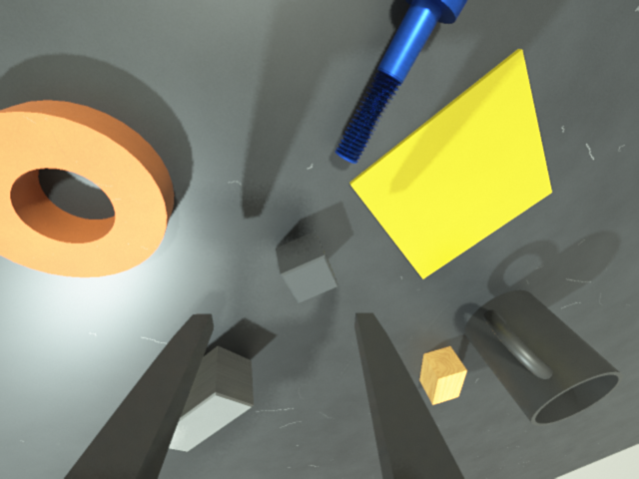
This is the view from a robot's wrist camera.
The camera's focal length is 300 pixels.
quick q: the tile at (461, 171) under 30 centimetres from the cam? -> yep
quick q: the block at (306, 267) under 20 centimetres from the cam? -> yep
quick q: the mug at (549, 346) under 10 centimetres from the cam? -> nope
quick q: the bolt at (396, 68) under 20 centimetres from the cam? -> yep
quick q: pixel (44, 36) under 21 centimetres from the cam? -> yep
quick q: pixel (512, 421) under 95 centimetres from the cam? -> yep
